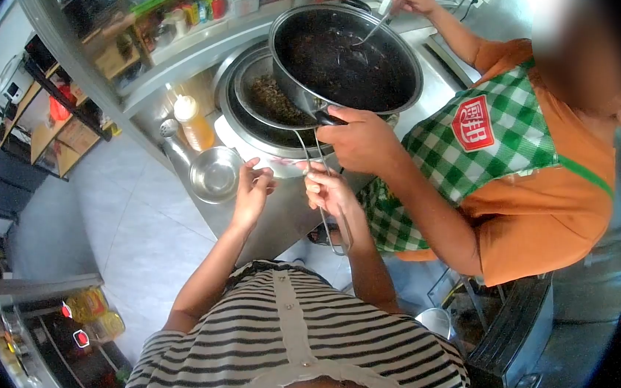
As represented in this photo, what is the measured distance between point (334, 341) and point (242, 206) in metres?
0.247

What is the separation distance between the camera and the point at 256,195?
365 millimetres

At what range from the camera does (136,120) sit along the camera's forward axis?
0.422 metres

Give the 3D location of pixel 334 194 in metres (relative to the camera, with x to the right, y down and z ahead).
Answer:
(0.044, 0.002, 0.411)

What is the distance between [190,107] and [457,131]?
58.3cm

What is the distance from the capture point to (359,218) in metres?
0.416

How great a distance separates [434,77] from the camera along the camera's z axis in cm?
93.3

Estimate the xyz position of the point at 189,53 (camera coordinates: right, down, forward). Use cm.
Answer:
(-27.6, -32.3, 39.1)

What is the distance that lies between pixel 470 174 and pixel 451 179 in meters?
0.043

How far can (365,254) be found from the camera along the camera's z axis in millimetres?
413

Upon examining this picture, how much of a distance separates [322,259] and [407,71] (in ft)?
4.190

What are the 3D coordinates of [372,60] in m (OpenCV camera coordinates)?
(0.154, -0.319, 0.463)

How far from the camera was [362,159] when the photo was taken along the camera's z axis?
319mm

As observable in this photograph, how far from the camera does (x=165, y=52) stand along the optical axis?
38.44 inches

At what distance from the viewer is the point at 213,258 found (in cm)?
33.8

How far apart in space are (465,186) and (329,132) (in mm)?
258

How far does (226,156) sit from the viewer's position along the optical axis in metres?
0.588

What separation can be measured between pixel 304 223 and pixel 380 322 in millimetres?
1134
